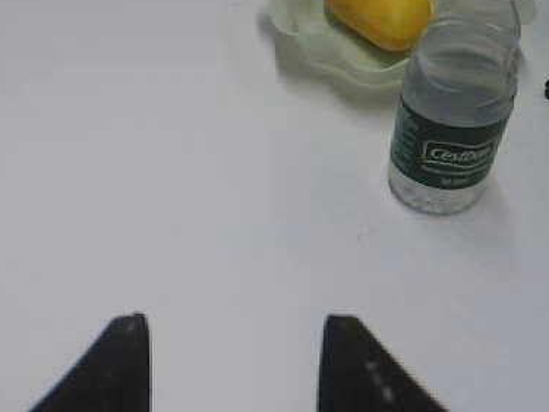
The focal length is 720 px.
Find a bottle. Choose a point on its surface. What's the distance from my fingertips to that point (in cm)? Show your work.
Where the fingertips would meet: at (232, 388), depth ≈ 12.0 cm
Bottle: at (458, 87), depth ≈ 38.8 cm
Forward = object depth - fingertip depth = 38.8 - 12.0 = 26.8 cm
Right of the fingertips ≈ 12.8 cm
Down from the fingertips ≈ -8.3 cm
Total distance = √(forward² + right² + down²) = √(26.8² + 12.8² + (-8.3)²) = 30.8 cm
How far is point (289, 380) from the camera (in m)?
0.379
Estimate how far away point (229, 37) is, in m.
0.595
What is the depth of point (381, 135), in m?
0.509
